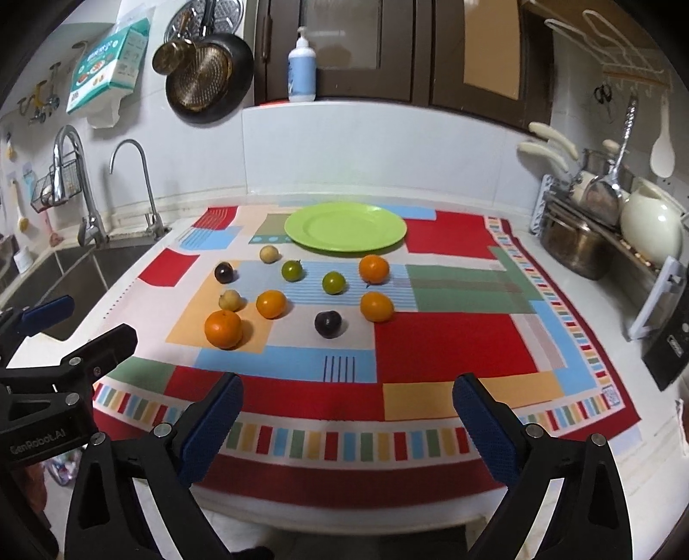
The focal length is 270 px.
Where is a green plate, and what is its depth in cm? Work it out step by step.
Pixel: (345, 226)
Endpoints: (284, 223), (406, 231)
Size in the image = √((406 - 284)² + (231 - 223)²) = 122 px
True size ≈ 21.8 cm
Depth = focal length · true size / size in the image = 270 · 21.8 / 122 = 48.2 cm
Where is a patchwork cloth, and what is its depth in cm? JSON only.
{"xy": [452, 340], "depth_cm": 27.4}
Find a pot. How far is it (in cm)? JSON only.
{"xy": [572, 247], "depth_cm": 40.4}
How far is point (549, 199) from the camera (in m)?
0.47
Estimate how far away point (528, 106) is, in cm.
42.8
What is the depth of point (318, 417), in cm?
20.2
